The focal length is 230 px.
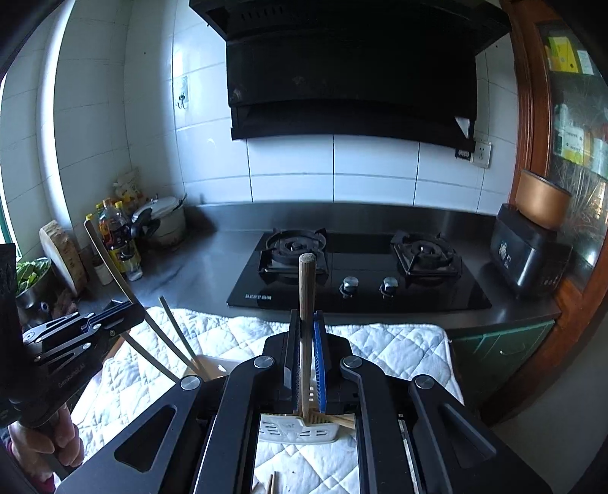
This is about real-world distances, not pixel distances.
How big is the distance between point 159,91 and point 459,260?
134.6cm

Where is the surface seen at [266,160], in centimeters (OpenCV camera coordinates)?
(-13.9, -37.7, 83.9)

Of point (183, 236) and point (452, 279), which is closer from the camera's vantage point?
point (452, 279)

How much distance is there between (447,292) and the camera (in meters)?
0.577

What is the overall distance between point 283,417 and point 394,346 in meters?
0.296

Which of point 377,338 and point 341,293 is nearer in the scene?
point 377,338

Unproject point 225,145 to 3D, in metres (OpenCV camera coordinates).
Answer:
(-0.306, -0.449, 0.816)

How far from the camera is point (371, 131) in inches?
26.51

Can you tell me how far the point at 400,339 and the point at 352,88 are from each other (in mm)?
724

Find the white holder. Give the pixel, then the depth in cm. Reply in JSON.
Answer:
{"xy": [296, 431], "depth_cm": 23.6}

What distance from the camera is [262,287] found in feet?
2.096

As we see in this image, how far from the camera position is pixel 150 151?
2.742ft

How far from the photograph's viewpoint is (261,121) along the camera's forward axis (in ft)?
2.307

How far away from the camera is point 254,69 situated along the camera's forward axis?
0.574 m

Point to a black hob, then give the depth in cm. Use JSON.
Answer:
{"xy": [357, 266], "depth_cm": 71.1}

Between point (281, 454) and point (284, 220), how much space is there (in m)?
0.813

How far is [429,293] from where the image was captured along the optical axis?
582 mm

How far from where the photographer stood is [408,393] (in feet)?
0.207

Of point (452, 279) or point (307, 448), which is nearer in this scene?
point (307, 448)
